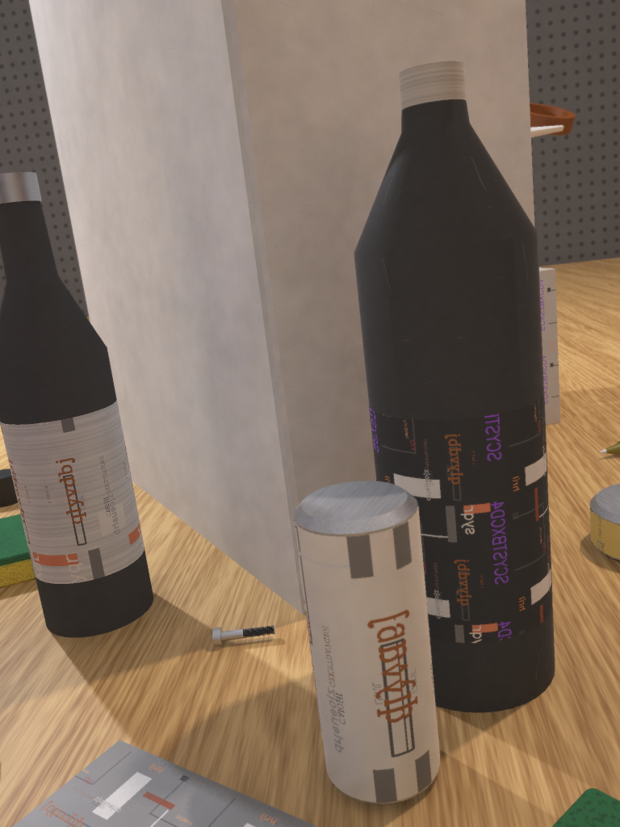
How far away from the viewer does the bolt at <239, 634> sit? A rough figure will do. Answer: Approx. 0.46 meters
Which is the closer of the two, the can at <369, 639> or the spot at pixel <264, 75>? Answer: The can at <369, 639>
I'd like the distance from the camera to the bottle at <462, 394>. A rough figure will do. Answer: Approx. 0.33 meters
